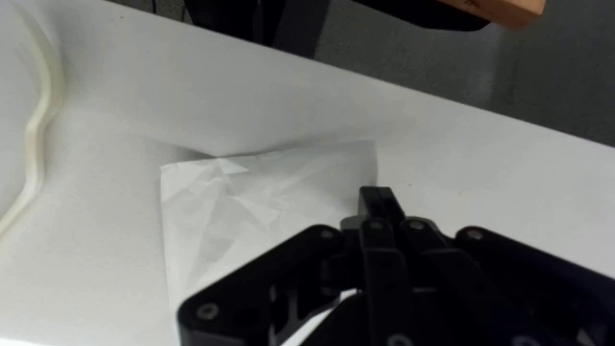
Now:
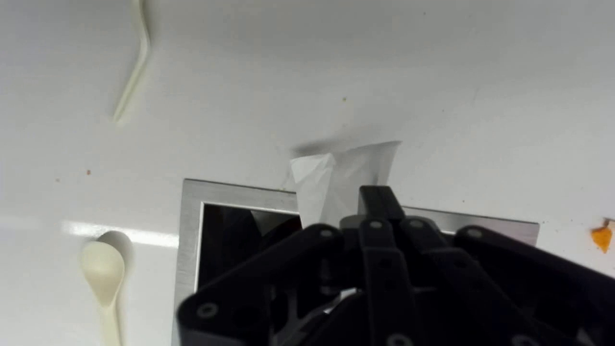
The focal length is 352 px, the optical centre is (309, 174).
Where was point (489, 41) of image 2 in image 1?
[481, 222]
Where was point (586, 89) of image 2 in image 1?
hidden
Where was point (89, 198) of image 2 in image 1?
out of view
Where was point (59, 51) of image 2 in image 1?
out of view
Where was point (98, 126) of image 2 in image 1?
out of view
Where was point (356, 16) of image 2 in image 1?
[330, 175]
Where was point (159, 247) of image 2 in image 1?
out of view
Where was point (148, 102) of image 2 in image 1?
[19, 256]
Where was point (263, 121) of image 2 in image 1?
hidden
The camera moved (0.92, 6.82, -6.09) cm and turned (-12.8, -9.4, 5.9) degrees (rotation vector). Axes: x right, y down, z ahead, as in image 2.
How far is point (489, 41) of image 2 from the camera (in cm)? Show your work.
In image 1: (481, 222)
Lens distortion: small
Without the rotation = (481, 222) rotated by (12.8, 9.4, -5.9) degrees = (560, 121)
Parallax in y = 121 - 41 = 80 px
Pixels from centre = 121 - 174 = -53 px
Depth = (focal length × move down - pixels from centre × move ahead) / parallax = (352 × 6.82 - (-53) × (-6.09)) / 80 = (2400.64 - 322.77) / 80 = 2077.87 / 80 = 26.0 cm
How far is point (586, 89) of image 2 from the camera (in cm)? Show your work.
In image 1: hidden, so can't triangulate
Estimated depth ≈ 26.6 cm
